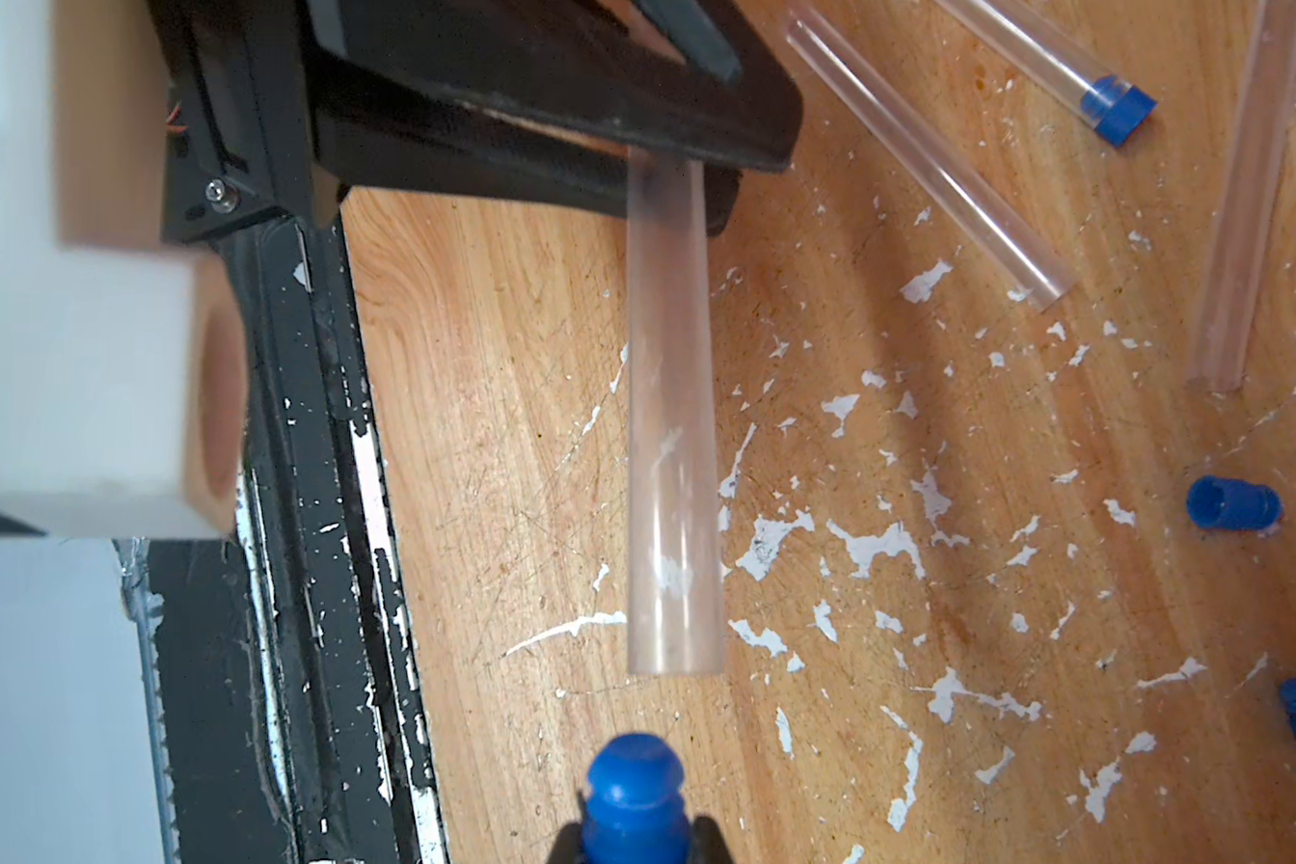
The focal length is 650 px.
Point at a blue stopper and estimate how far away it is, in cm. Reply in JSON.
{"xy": [636, 831], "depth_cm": 8.6}
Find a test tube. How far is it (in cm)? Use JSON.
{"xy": [939, 169], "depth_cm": 24.9}
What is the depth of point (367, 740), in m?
0.267
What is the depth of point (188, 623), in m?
0.284
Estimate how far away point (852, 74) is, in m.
0.258
